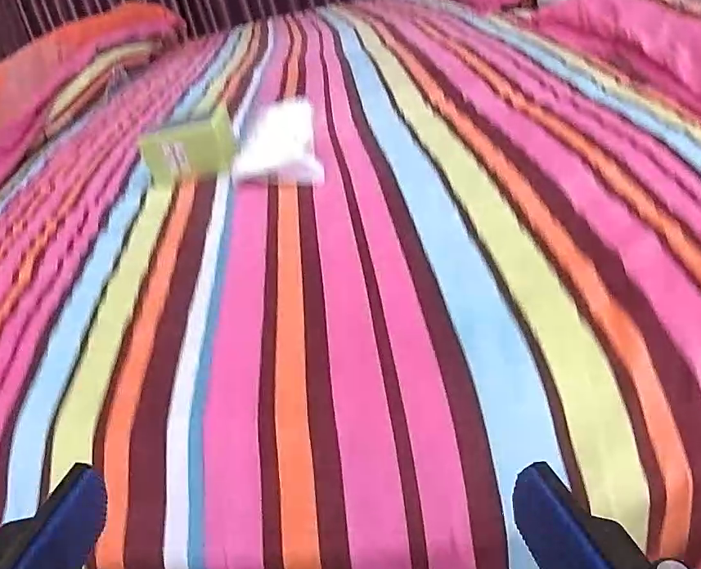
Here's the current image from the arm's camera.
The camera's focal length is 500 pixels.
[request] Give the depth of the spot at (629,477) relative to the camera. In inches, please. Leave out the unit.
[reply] 7.2
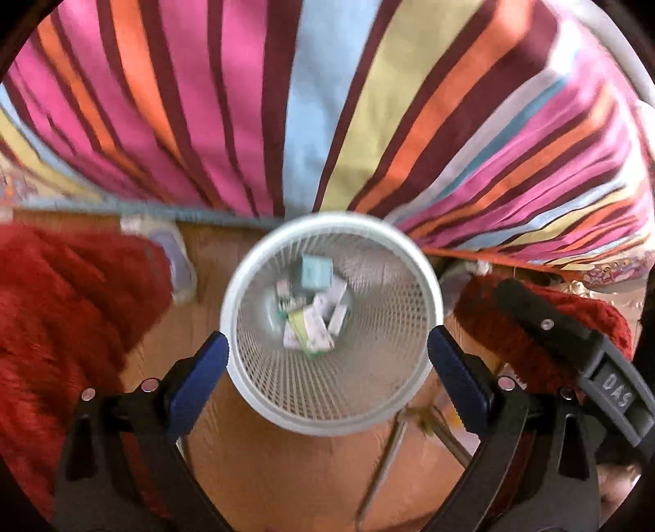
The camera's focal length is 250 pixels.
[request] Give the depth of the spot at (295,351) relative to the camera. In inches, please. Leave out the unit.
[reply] 17.6
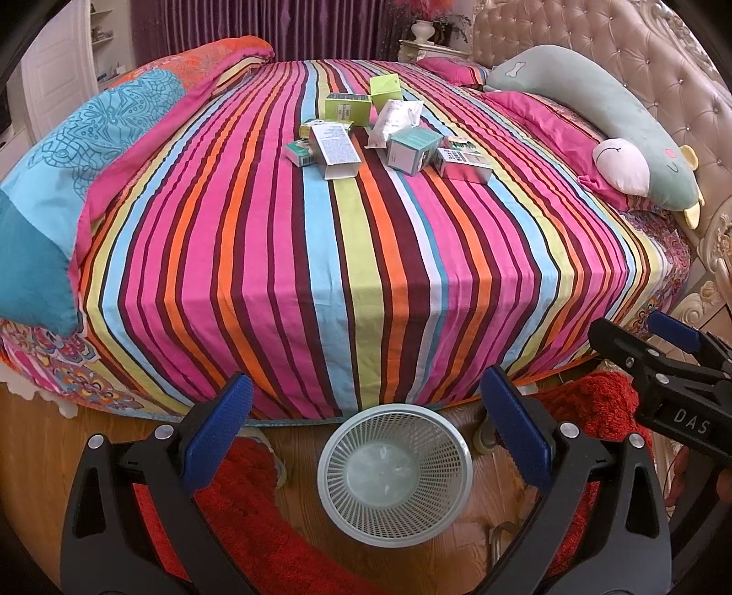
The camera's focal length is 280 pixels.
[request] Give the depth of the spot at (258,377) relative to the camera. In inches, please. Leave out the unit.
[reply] 12.8
